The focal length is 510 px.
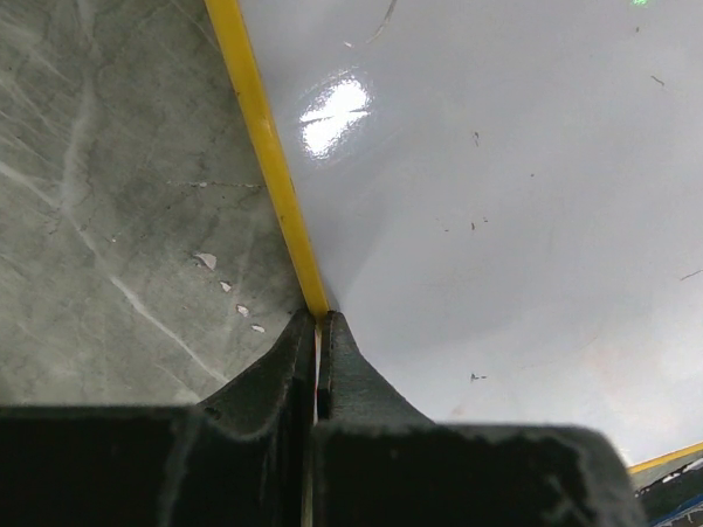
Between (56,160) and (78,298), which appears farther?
(78,298)

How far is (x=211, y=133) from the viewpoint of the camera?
109 millimetres

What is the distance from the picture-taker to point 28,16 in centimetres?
8.8

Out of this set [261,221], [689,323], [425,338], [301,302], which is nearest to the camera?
[261,221]

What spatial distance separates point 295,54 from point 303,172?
0.091 feet

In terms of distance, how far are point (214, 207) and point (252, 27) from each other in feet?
0.139

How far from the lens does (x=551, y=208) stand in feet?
0.483

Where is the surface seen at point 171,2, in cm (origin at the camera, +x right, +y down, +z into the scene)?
(-3.3, -4.8, 9.2)

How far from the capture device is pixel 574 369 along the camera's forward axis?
0.669 ft

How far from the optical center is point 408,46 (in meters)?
0.108

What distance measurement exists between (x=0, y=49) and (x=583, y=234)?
0.154 metres

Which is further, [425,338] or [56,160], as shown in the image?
[425,338]

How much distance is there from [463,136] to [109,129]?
81 millimetres

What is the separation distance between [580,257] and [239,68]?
121 mm

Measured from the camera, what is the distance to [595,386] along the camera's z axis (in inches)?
8.49

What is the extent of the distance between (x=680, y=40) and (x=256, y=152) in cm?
10.5

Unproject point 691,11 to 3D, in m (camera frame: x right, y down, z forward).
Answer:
(0.080, -0.059, 0.118)

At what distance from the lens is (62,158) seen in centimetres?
10.5

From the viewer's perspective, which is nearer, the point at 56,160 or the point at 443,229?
the point at 56,160

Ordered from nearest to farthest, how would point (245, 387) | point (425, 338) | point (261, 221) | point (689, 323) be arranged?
point (245, 387)
point (261, 221)
point (425, 338)
point (689, 323)

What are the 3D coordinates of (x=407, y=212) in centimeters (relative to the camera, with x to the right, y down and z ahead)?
(1.5, -1.4, 13.6)

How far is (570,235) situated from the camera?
0.156 m

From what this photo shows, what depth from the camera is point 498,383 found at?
0.647ft
